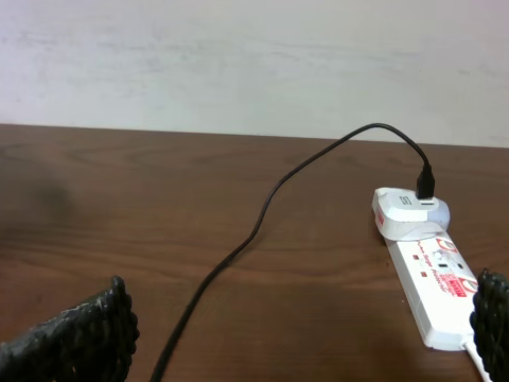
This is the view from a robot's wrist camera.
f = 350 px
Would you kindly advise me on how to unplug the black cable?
Please grip the cable by its plug and pull it straight out gently, rather than tugging on the cord.

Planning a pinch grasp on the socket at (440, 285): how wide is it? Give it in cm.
6.4 centimeters

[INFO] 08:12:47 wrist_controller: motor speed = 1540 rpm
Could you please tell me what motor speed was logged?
The logged motor speed was 1540 rpm.

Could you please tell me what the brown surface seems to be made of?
It seems to be made of wood, or of a material with a wood-grain finish.

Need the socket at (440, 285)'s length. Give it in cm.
10.6 centimeters

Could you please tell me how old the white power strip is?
I'm sorry, but I can't tell its age from the photo.

